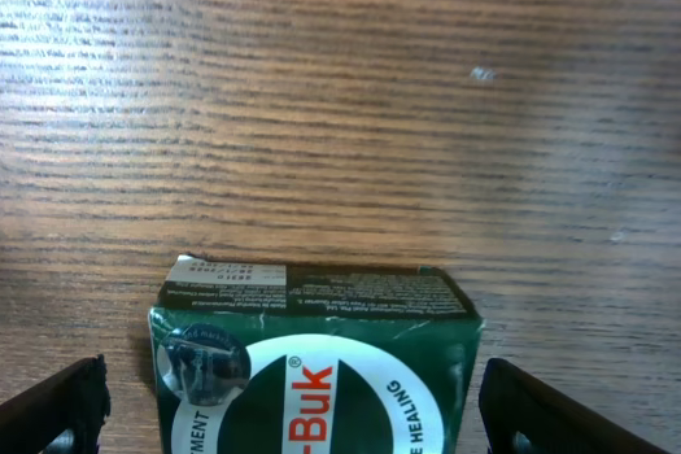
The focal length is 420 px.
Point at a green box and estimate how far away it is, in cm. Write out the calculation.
Location: (314, 354)
Endpoints: (155, 359), (474, 359)
Size in the image = 474 − 155 = 319 px
Real size ≈ 6.1 cm
Depth = focal length × real size ÷ size in the image = 420 × 6.1 ÷ 319 = 8.0 cm
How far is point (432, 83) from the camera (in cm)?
8.8
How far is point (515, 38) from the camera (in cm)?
8.5
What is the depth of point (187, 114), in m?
0.090
